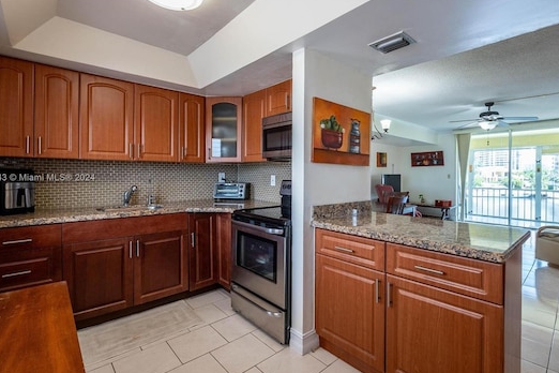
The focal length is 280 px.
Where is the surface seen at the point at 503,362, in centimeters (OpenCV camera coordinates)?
(97, 76, 115)

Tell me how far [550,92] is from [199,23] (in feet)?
15.6

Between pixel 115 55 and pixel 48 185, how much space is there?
1.31m

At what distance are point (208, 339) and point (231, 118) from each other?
217 centimetres

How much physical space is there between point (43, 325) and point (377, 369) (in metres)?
1.61

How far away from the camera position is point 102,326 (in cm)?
240

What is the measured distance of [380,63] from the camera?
83.5 inches

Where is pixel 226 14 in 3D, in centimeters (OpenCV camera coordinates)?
(-37, -124, 201)

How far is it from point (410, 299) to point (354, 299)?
38 centimetres

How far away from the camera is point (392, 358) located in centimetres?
153

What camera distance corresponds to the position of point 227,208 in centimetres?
274

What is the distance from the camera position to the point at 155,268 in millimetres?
2617

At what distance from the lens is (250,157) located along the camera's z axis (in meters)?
3.01

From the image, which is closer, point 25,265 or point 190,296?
point 25,265

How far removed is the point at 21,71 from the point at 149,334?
7.37ft

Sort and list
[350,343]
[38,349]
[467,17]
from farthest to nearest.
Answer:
1. [350,343]
2. [467,17]
3. [38,349]

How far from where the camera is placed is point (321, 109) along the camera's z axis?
2.02 metres

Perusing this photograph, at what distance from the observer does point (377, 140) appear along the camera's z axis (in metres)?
6.61

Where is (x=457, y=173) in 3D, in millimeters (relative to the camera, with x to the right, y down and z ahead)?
(4588, -348, 6779)

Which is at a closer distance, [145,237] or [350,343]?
[350,343]

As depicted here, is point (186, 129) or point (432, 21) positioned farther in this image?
point (186, 129)

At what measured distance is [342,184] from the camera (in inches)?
88.2

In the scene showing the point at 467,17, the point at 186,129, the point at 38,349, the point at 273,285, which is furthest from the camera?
the point at 186,129
